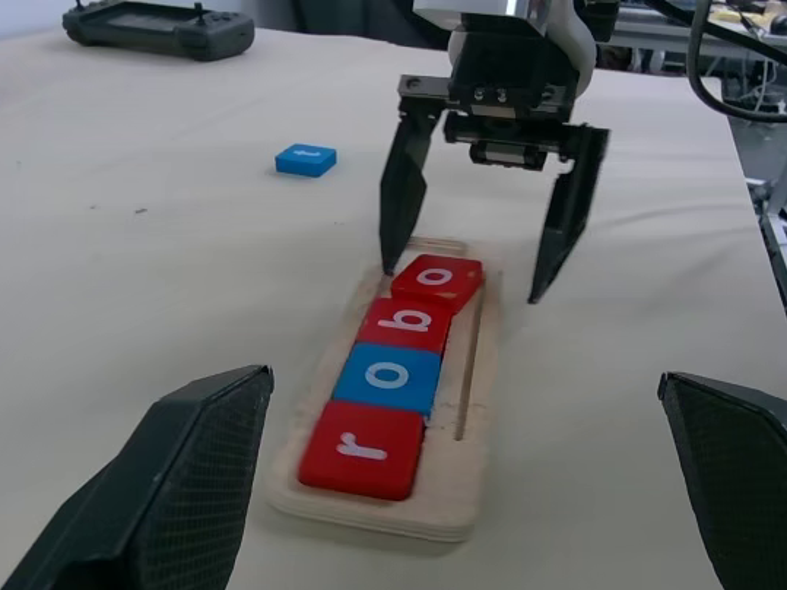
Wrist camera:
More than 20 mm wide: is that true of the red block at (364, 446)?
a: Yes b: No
a
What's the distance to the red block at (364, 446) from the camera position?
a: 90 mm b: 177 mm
b
